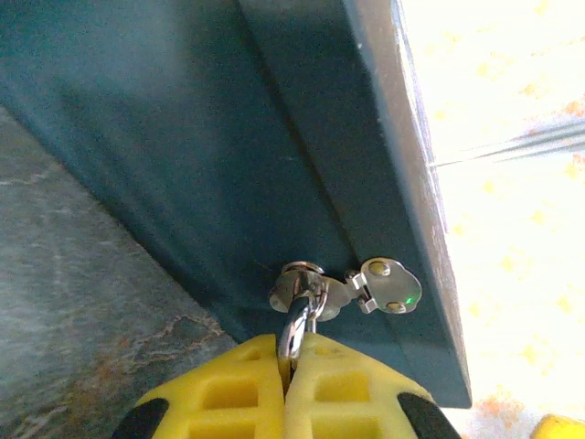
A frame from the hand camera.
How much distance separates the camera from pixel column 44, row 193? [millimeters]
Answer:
~80 mm.
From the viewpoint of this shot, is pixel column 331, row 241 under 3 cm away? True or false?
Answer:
False.
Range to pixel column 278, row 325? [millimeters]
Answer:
~117 mm.
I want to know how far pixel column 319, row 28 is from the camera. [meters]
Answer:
~0.053 m.
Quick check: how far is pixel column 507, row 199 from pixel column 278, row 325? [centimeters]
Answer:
~64.6 cm.
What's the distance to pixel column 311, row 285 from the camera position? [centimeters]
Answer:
~9.4 cm.
